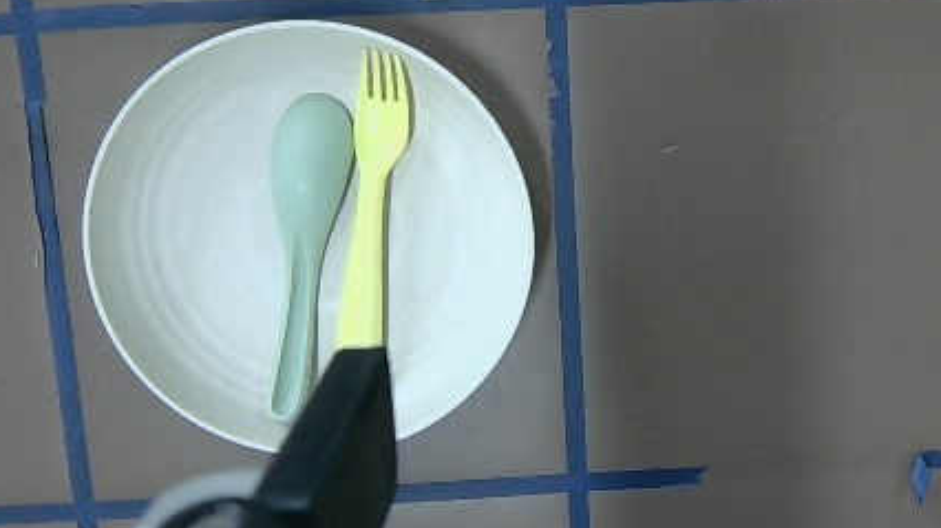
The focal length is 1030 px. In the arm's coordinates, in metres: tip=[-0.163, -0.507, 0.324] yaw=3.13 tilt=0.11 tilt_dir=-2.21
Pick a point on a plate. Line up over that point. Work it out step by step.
Plate: at (188, 275)
Going straight down, the gripper lands at: (624, 122)
Gap right in the image ≈ -0.201 m
Gap up in the image ≈ -0.066 m
Image right, in the arm's axes = (cos(yaw), sin(yaw)) = (cos(3.13), sin(3.13)) = (-1.000, 0.012)
Image up, in the arm's axes = (-sin(yaw), cos(yaw)) = (-0.012, -1.000)
Move = gap right × image right + gap up × image up = -0.201 × (-1.000, 0.012) + (-0.066) × (-0.012, -1.000) = (0.202, 0.064) m
New position = tip + move = (-0.163, -0.507) + (0.202, 0.064) = (0.039, -0.443) m
Distance to move = √(0.202² + 0.064²) = 0.212 m
Lined up to begin with (within 0.02 m)? 0.212 ≥ 0.02, so no
